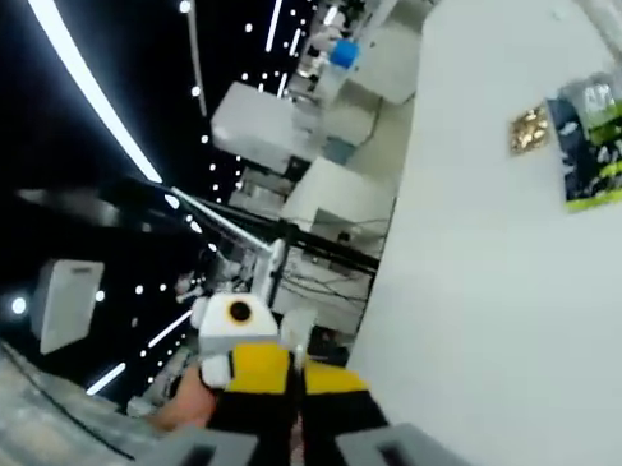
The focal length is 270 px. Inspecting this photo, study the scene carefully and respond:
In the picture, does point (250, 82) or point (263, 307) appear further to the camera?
point (250, 82)

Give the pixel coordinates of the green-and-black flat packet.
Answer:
(608, 144)

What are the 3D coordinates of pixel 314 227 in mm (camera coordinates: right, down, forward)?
(30, -40, 2069)

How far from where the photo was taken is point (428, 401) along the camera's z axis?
0.230 meters

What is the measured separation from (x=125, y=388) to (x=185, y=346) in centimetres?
193.5

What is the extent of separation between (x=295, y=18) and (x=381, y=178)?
4540 mm

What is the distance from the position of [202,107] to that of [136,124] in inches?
58.37

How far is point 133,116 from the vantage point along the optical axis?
242.3cm

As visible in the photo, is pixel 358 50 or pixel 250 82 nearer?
pixel 358 50

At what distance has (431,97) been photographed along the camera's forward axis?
508 millimetres

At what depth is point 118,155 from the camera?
2.473 meters

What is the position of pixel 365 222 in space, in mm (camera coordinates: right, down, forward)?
(414, -79, 1989)

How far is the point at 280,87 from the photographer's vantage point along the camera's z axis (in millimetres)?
5114

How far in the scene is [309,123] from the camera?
12.116ft

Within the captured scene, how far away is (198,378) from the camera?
0.671ft

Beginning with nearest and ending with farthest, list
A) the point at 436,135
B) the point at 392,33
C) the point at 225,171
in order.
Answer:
1. the point at 436,135
2. the point at 392,33
3. the point at 225,171

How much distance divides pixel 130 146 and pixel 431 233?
280.7 centimetres

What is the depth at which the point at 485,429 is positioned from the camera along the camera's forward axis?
0.476ft
